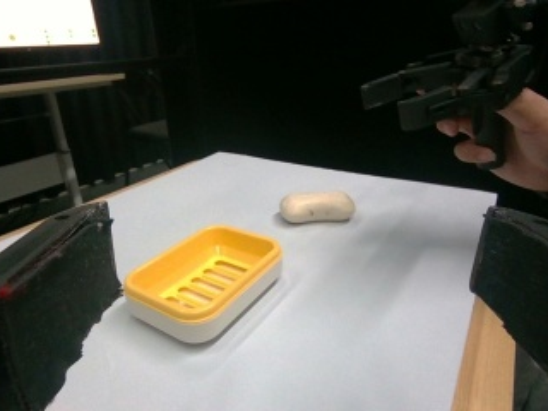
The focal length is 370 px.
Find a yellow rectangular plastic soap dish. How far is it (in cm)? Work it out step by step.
Location: (190, 290)
Endpoints: (145, 321), (275, 242)
Size in the image = √((275 − 145)² + (321 − 242)²) = 152 px
Physical size ≈ 13.6 cm
Depth = focal length × physical size ÷ size in the image = 370 × 13.6 ÷ 152 = 33.1 cm
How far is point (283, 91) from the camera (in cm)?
95.0
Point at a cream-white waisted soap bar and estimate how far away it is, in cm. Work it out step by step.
Location: (322, 206)
Endpoints: (279, 207), (353, 207)
Size in the image = 353 − 279 = 74 px
Physical size ≈ 9.1 cm
Depth = focal length × physical size ÷ size in the image = 370 × 9.1 ÷ 74 = 45.5 cm
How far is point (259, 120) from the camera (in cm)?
102.9
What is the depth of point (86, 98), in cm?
232.3
